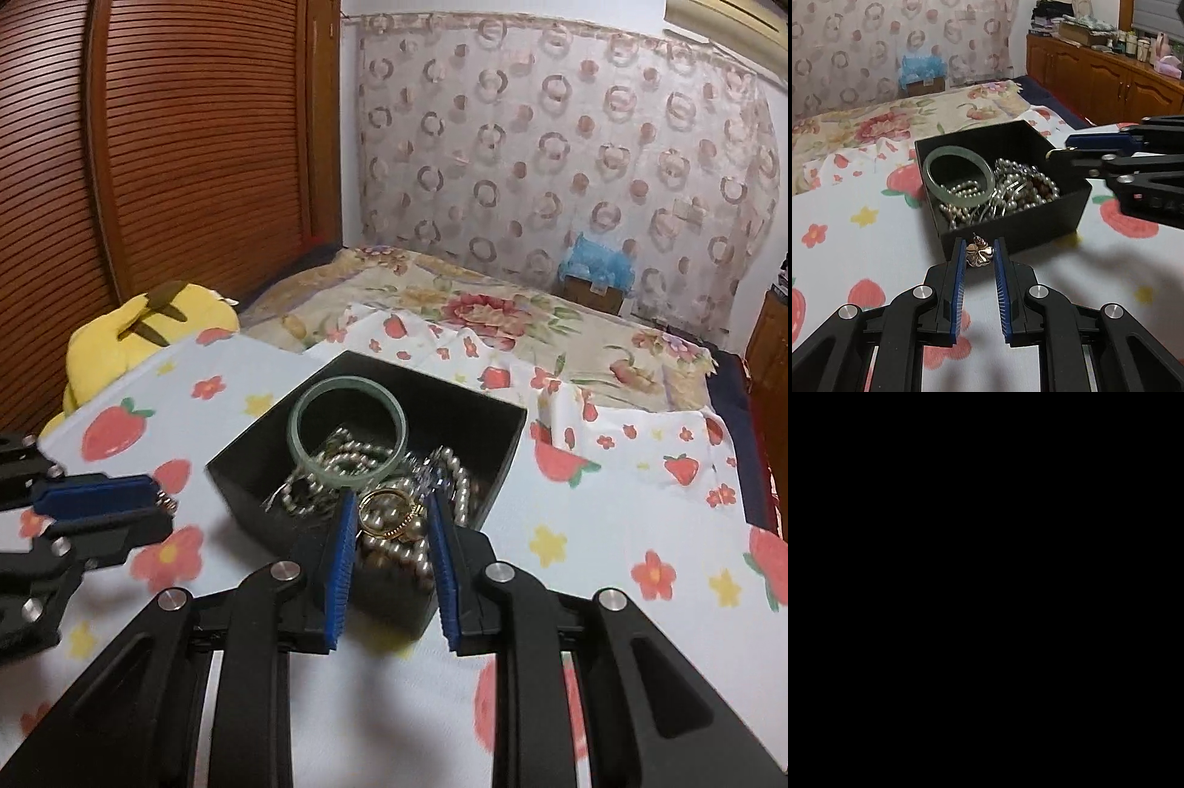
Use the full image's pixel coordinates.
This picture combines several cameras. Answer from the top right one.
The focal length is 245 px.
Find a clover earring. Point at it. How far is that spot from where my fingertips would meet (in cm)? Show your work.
Where the fingertips would meet: at (980, 247), depth ≈ 13.1 cm
Clover earring: at (979, 255), depth ≈ 12.5 cm
Forward = object depth - fingertip depth = 12.5 - 13.1 = -0.6 cm
Right of the fingertips ≈ 0.0 cm
Down from the fingertips ≈ 0.2 cm
Distance = sqrt(forward^2 + right^2 + down^2) = sqrt((-0.6)^2 + 0.0^2 + 0.2^2) = 0.6 cm
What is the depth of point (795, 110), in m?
1.554
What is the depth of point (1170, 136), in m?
0.130
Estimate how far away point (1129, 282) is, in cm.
17.6
